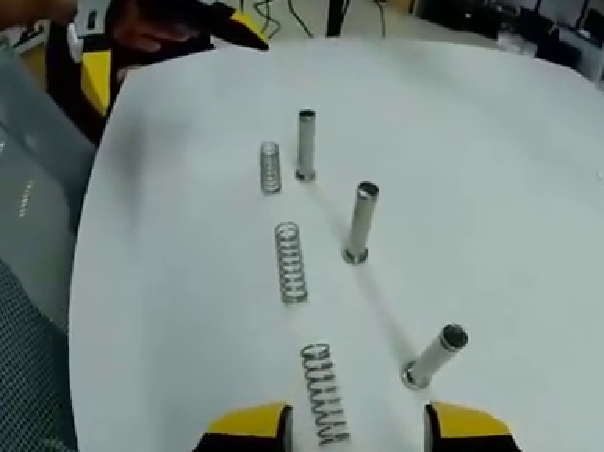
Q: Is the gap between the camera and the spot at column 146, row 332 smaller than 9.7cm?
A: No.
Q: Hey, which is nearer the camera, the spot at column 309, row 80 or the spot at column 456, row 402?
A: The spot at column 456, row 402.
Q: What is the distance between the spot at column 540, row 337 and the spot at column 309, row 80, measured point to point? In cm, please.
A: 38.1cm.
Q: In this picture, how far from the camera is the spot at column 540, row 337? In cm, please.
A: 16.6cm.
